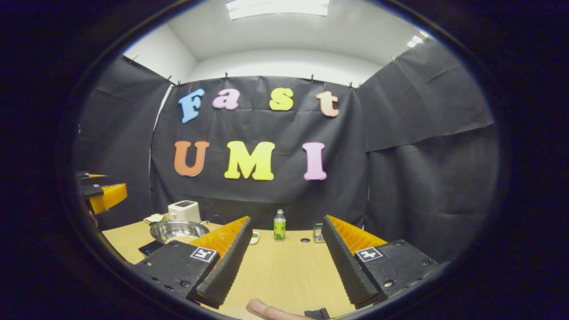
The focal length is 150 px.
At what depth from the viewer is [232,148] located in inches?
38.93

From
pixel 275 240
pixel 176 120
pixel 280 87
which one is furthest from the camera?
pixel 280 87

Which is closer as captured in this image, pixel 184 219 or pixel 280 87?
pixel 184 219

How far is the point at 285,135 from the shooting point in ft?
3.393

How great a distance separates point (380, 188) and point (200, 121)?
1448mm

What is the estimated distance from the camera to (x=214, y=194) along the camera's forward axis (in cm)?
92.1

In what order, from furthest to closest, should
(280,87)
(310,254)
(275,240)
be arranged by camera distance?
1. (280,87)
2. (275,240)
3. (310,254)

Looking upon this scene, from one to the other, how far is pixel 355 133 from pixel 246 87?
3.410 ft

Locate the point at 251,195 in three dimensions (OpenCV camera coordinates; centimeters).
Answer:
(-24.2, 25.2, 95.5)

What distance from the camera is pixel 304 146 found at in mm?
1024

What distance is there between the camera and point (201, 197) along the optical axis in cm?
89.9

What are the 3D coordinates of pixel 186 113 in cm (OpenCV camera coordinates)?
(-80.8, -46.4, 89.0)

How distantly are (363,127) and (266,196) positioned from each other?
1.001 metres

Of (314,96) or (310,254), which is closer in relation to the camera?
(310,254)

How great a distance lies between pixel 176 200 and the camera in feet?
2.736

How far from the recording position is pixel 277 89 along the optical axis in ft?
3.586

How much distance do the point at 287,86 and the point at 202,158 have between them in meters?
0.994

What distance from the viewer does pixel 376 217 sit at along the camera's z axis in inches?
30.89

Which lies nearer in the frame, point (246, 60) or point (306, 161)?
point (306, 161)

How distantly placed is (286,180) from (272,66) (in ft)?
4.401

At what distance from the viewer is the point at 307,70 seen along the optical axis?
118.4cm

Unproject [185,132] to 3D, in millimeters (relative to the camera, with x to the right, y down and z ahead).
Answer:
(-789, -279, 888)

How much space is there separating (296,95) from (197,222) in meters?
1.349
